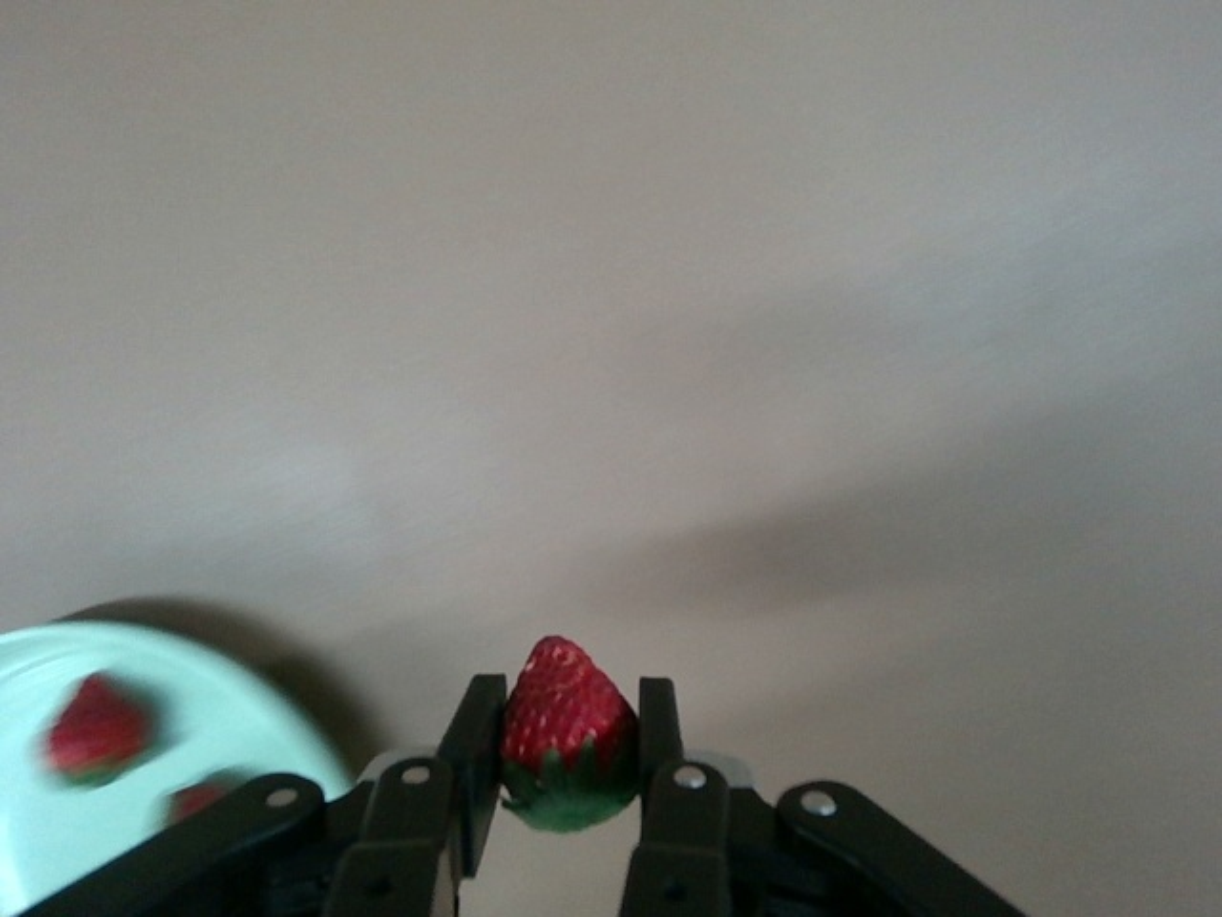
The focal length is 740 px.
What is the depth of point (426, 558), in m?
0.27
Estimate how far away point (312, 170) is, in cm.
26.5
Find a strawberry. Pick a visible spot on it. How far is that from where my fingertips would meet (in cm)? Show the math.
Where the fingertips would meet: pixel (570, 746), depth ≈ 16.4 cm
Strawberry: pixel (569, 725), depth ≈ 13.9 cm
Ahead = object depth − fingertip depth = 13.9 − 16.4 = -2.5 cm
Right of the fingertips ≈ 0.1 cm
Down from the fingertips ≈ -1.4 cm
Distance = √(ahead² + right² + down²) = √((-2.5)² + 0.1² + (-1.4)²) = 2.9 cm
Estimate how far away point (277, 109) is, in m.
0.26
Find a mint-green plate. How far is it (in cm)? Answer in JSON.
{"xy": [222, 721], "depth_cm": 27.2}
